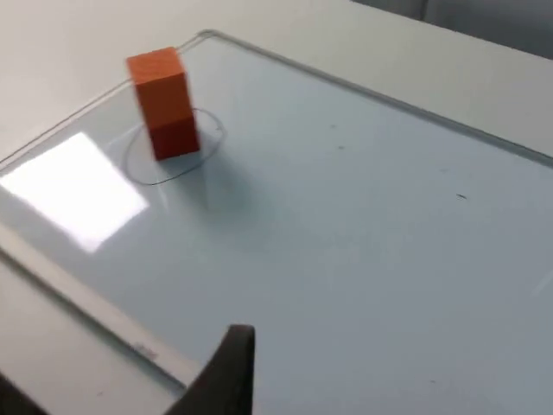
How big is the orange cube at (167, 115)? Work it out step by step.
Real size ≈ 10.6 cm
Opposite edges: (151, 52), (178, 155)
Size in pixels = √((178 − 151)² + (155 − 52)²) = 106 px
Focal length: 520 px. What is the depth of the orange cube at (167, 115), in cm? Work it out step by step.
Distance from the camera = focal length × real size / size in pixels = 520 × 10.6 / 106 = 52.0 cm
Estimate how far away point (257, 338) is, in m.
0.421
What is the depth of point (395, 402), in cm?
38.3
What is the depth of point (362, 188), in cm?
53.0
